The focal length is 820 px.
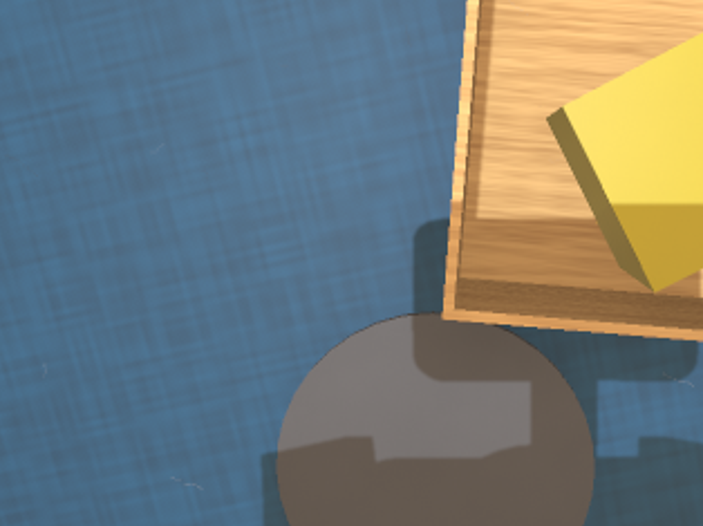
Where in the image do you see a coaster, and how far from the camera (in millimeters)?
[435, 466], 263 millimeters

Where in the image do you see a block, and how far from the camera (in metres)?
(697, 153), 0.191 metres

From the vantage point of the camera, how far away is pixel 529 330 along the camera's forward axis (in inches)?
10.11

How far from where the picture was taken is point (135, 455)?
28.3cm

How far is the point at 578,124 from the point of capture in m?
0.195

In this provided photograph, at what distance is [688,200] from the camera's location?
192 mm
